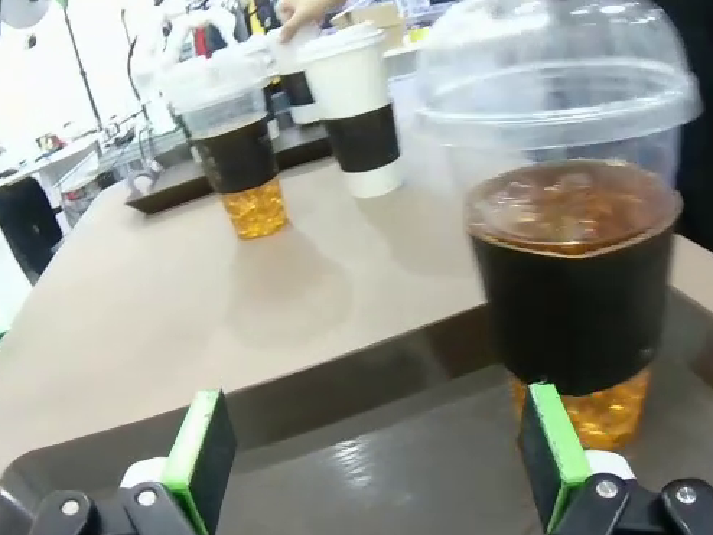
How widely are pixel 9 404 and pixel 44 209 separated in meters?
2.450

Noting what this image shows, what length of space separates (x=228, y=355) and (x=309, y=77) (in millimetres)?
284

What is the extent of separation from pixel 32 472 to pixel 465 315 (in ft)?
0.850

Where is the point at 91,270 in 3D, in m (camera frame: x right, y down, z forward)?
(-0.311, 0.005, 0.559)

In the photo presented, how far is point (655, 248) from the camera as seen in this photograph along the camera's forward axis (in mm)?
142

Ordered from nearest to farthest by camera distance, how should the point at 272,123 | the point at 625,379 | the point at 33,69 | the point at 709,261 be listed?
the point at 625,379, the point at 709,261, the point at 272,123, the point at 33,69

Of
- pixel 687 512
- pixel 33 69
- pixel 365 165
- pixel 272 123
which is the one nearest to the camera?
pixel 687 512

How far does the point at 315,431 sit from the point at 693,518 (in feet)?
0.667

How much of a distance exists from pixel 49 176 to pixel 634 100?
2721mm

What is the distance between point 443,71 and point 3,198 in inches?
111.18

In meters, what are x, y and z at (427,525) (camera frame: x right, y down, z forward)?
(0.028, 0.104, 0.191)

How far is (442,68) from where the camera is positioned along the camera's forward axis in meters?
0.146

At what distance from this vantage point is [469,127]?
141 mm

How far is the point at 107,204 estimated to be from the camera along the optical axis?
82.8cm

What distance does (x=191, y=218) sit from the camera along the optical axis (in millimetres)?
629

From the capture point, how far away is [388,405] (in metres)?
0.259

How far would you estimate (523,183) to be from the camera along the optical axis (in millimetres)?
141

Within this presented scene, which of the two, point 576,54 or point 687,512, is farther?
point 576,54

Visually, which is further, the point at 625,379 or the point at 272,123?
the point at 272,123

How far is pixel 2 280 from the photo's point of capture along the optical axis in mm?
769

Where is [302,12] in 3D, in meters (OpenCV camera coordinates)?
(-0.090, -0.404, 0.758)

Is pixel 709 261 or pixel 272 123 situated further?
pixel 272 123

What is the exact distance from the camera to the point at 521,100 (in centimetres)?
12.7
